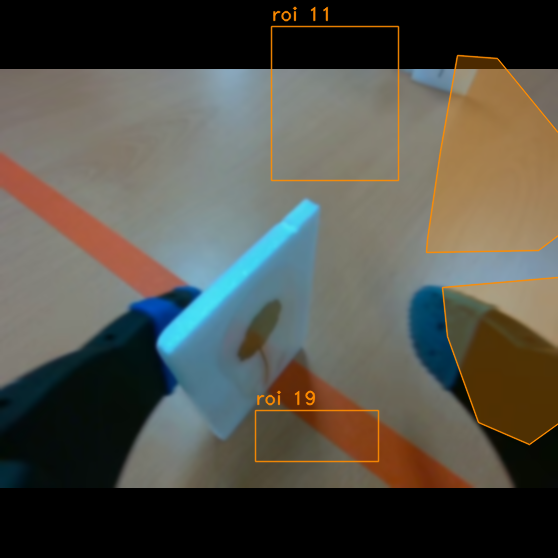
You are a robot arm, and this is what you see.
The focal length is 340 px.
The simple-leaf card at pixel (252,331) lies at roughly 0.102 m from the camera.
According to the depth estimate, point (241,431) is 0.140 m from the camera.
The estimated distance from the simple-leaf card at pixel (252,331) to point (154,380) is 0.031 m.
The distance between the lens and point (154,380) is 0.096 m.
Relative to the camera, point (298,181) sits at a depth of 0.240 m.
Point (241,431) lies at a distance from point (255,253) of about 0.086 m.
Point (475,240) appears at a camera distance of 0.217 m.
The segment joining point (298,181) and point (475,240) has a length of 0.122 m.
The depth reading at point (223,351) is 0.092 m.
